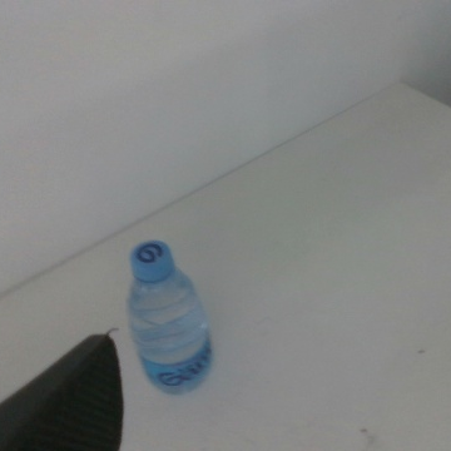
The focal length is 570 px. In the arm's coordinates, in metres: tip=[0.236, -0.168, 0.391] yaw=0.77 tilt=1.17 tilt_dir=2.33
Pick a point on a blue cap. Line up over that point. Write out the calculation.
Blue cap: at (150, 257)
Where the gripper would land: below the image
Offset right in the image ≈ -0.094 m
Offset up in the image ≈ 0.235 m
Image right, in the arm's axes = (cos(yaw), sin(yaw)) = (cos(0.77), sin(0.77)) = (0.718, 0.696)
Image up, in the arm's axes = (-sin(yaw), cos(yaw)) = (-0.696, 0.718)
Move = offset right · image right + offset up · image up = -0.094 · (0.718, 0.696) + 0.235 · (-0.696, 0.718) = (-0.231, 0.103) m
New position = tip + move = (0.236, -0.168) + (-0.231, 0.103) = (0.005, -0.065) m
Length of the move = √((-0.231)² + 0.103²) = 0.253 m
Lined up before moving (within 0.02 m)? 0.253 ≥ 0.02, so no
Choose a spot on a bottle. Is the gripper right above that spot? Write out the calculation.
Bottle: at (164, 306)
Where the gripper would land: below the image
Offset right in the image ≈ -0.087 m
Offset up in the image ≈ 0.219 m
Image right, in the arm's axes = (cos(yaw), sin(yaw)) = (cos(0.77), sin(0.77)) = (0.718, 0.696)
Image up, in the arm's axes = (-sin(yaw), cos(yaw)) = (-0.696, 0.718)
Move = offset right · image right + offset up · image up = -0.087 · (0.718, 0.696) + 0.219 · (-0.696, 0.718) = (-0.215, 0.097) m
New position = tip + move = (0.236, -0.168) + (-0.215, 0.097) = (0.021, -0.071) m
Length of the move = √((-0.215)² + 0.097²) = 0.236 m
Lined up (within 0.02 m)? 0.236 ≥ 0.02, so no
